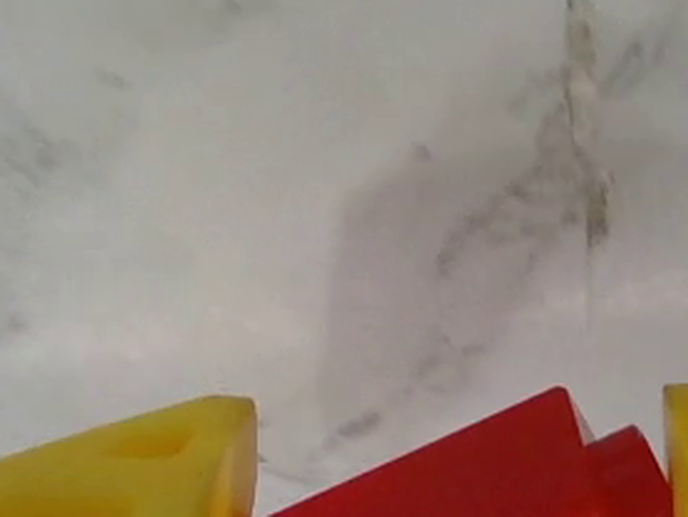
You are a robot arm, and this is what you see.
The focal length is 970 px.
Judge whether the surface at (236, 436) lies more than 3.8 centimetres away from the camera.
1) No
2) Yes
2
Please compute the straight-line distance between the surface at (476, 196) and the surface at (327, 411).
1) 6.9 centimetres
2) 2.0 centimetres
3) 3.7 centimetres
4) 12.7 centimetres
3
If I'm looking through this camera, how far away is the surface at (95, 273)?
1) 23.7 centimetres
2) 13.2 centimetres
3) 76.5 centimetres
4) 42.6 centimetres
2
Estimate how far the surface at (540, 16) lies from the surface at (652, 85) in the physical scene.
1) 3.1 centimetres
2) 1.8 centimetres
2
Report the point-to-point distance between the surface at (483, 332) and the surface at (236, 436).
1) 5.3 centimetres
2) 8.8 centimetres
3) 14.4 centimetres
1
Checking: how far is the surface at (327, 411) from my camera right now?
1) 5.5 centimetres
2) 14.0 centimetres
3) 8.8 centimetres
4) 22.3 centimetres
2
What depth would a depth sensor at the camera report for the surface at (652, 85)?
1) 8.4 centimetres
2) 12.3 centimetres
2
